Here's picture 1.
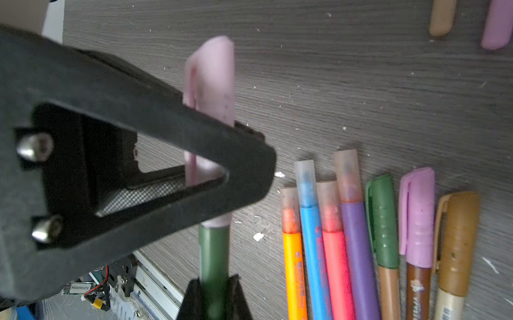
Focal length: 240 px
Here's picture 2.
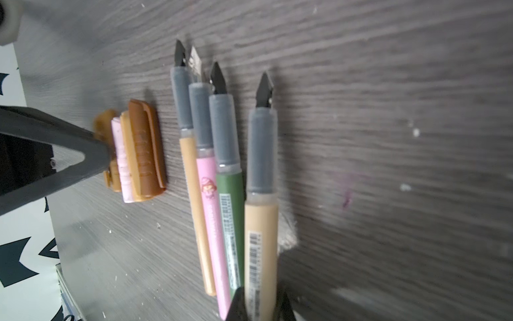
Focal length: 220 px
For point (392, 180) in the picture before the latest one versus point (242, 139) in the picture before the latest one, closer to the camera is point (242, 139) in the picture before the latest one.
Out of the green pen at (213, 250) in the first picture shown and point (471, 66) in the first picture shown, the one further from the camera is point (471, 66) in the first picture shown.
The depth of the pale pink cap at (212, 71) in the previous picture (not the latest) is 2.8 inches.
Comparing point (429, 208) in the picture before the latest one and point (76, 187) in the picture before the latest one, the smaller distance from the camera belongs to point (76, 187) in the picture before the latest one.
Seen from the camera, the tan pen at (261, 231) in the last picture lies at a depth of 3.0 inches.
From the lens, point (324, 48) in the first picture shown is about 7.7 inches away.
